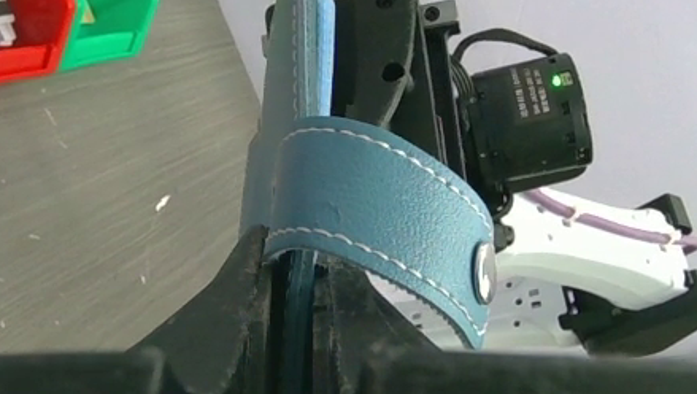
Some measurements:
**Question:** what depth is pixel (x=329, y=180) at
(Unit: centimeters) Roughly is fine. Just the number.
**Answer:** 10

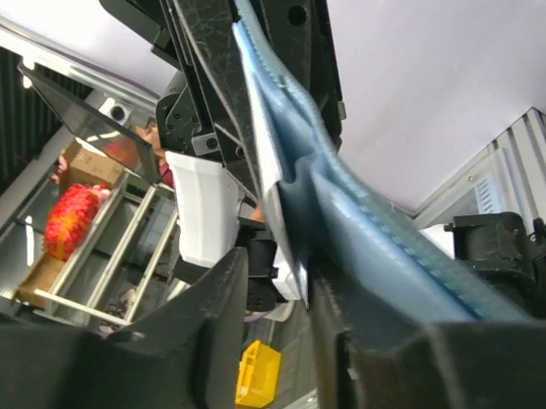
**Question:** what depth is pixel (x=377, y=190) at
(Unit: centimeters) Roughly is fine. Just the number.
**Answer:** 80

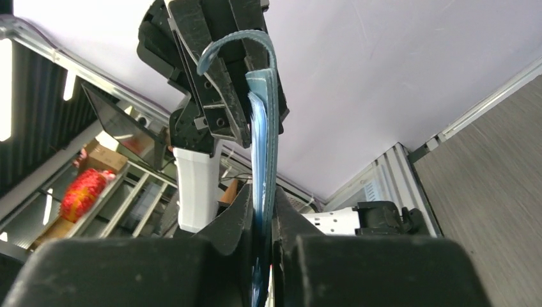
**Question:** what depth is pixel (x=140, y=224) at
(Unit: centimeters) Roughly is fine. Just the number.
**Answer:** 369

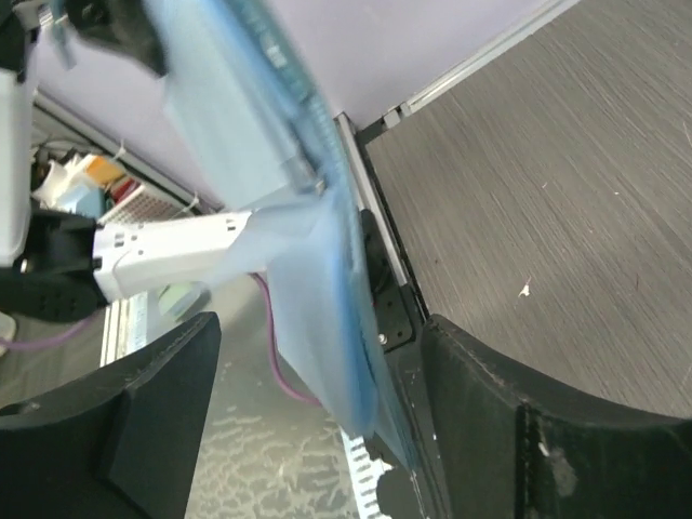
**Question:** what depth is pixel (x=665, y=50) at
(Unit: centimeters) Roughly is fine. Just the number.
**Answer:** 50

